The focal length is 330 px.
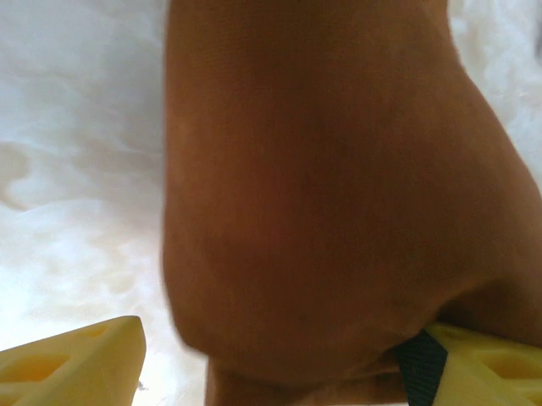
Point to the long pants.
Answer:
(323,194)

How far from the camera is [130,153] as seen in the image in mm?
162

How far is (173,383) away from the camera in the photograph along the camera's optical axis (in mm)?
178

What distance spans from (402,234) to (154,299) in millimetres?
142

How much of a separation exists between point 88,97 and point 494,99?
0.290 metres

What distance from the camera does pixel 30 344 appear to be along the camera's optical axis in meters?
0.070

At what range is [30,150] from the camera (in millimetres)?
146

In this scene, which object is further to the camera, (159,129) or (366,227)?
(159,129)

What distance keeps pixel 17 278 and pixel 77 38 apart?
112mm

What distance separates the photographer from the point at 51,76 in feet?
0.482

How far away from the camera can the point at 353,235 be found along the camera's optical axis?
66 millimetres

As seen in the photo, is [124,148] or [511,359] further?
[124,148]

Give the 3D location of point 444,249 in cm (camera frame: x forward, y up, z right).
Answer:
(6.7, -0.9, 3.5)

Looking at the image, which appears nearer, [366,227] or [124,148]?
[366,227]

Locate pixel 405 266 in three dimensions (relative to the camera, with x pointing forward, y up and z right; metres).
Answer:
(0.067, -0.012, 0.027)

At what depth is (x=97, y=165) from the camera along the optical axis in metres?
0.157

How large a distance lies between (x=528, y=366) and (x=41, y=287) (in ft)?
0.582

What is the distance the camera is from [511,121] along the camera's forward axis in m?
0.276
